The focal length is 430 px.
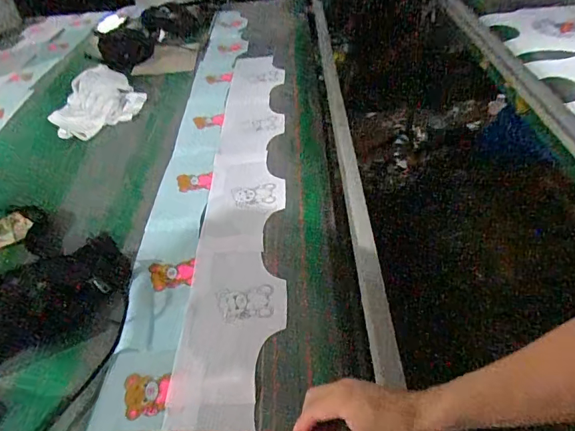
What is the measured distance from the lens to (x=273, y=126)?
102.0 centimetres

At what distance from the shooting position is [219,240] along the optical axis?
76.1cm

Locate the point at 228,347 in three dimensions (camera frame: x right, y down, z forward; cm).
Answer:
(-8.2, 18.4, 60.5)

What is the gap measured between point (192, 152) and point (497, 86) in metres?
0.896

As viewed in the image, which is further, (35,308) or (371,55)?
(371,55)

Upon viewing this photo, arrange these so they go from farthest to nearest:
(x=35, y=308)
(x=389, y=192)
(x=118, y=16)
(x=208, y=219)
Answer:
(x=118, y=16) > (x=389, y=192) > (x=208, y=219) > (x=35, y=308)

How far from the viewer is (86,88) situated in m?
1.124

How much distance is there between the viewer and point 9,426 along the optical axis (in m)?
0.538

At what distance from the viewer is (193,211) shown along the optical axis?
80.8 centimetres

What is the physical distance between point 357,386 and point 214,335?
0.249 m

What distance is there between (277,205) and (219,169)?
186mm

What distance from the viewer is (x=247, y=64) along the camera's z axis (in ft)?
4.119

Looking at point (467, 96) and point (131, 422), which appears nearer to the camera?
point (131, 422)

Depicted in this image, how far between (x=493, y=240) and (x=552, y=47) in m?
0.706

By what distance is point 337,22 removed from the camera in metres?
1.894

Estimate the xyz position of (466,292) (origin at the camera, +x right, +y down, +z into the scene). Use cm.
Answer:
(35.3, 15.3, 85.4)

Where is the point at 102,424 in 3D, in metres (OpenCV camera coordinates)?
(-0.230, 0.259, 0.539)

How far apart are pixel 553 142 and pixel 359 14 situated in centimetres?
133.2

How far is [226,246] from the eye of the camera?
0.755 metres

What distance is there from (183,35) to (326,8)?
0.638m

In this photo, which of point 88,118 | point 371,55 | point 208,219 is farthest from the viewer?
point 371,55

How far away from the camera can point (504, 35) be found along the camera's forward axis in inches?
48.38

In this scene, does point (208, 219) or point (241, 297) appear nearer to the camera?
point (241, 297)
